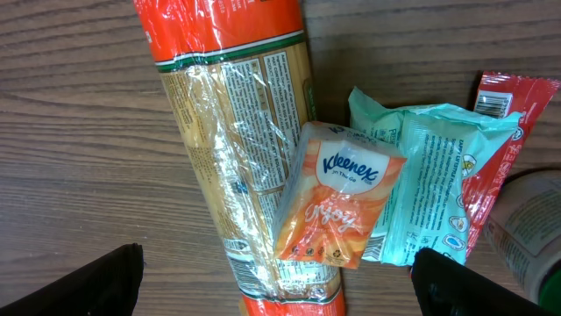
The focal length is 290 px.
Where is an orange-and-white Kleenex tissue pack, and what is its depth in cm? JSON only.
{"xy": [347, 165], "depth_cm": 13.5}
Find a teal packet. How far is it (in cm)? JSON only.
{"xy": [447, 137], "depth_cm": 14.0}
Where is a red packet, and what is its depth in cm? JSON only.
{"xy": [511, 93], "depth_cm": 14.8}
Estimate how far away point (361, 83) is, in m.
0.165
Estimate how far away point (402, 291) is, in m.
0.232
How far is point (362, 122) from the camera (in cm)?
15.7
